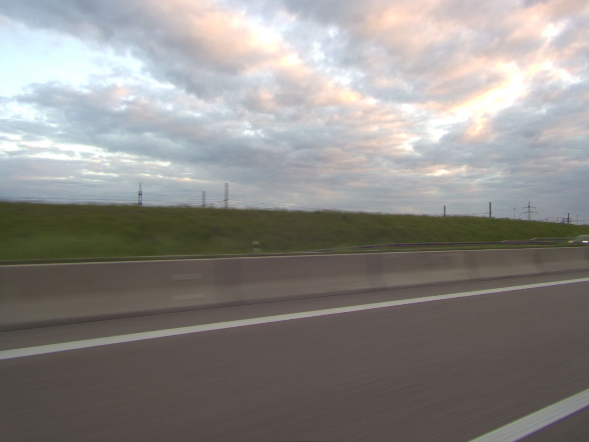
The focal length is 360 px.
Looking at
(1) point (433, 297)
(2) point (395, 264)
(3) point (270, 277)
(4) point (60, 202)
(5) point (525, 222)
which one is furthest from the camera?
(5) point (525, 222)

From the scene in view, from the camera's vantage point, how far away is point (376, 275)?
8387mm

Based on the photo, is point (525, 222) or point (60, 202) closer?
point (60, 202)

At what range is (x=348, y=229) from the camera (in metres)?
36.9

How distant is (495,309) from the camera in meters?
6.85

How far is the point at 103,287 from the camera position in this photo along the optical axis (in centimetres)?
573

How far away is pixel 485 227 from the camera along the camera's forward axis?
49.3 metres

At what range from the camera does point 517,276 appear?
429 inches

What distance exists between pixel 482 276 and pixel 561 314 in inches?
141

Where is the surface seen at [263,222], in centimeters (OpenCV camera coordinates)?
(-284, 10, 3330)

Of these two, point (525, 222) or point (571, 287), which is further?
point (525, 222)

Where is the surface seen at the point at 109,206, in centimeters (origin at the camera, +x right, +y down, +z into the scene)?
(-1443, -106, 2894)

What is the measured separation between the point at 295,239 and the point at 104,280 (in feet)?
87.9

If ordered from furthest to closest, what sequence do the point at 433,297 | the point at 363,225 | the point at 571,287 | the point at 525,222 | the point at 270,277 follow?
the point at 525,222 > the point at 363,225 > the point at 571,287 > the point at 433,297 > the point at 270,277

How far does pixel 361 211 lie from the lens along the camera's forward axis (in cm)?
4325

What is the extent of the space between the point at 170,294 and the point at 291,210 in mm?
31533

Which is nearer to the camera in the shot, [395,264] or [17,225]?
[395,264]

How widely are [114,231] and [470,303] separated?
82.5 feet

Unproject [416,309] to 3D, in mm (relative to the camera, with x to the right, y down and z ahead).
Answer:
(2307, 1608, 6745)

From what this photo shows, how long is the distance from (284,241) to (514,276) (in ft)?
72.7

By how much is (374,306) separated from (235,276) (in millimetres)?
2711

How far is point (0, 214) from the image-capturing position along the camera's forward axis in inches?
978

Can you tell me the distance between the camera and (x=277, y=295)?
7.01m
